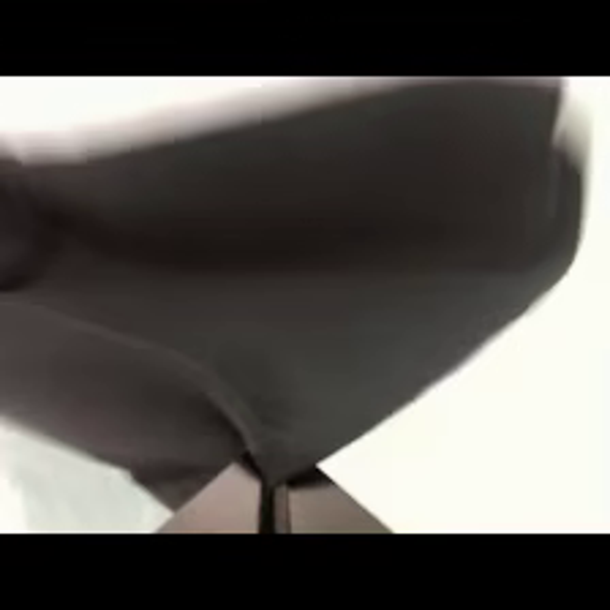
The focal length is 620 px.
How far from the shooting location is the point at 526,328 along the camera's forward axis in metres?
0.367

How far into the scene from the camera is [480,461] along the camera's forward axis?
38.3 centimetres

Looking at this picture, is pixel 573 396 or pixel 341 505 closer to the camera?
pixel 341 505

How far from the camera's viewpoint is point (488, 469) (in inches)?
14.99

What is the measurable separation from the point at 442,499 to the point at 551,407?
3.51 inches

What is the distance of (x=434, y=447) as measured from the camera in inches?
15.66

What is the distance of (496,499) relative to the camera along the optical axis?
379mm

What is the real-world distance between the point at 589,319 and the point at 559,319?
0.015 m

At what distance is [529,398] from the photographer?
1.202 ft

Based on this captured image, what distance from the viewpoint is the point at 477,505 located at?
385 millimetres

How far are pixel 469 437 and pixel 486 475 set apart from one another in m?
0.024

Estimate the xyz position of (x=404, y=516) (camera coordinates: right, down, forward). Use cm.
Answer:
(9.2, 11.6, 41.0)

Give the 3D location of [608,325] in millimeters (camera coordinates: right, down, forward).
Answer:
(189, -7, 345)

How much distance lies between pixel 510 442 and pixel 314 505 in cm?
26.6

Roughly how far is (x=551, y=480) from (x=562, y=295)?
10.7 centimetres

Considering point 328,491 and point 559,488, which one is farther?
point 559,488

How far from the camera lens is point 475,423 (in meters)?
0.384

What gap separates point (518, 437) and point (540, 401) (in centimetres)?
2.5

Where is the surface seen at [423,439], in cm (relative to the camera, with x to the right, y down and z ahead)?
(10.2, 6.5, 40.1)

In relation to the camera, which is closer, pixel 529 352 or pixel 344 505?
pixel 344 505

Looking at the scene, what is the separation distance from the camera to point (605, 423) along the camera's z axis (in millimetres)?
346
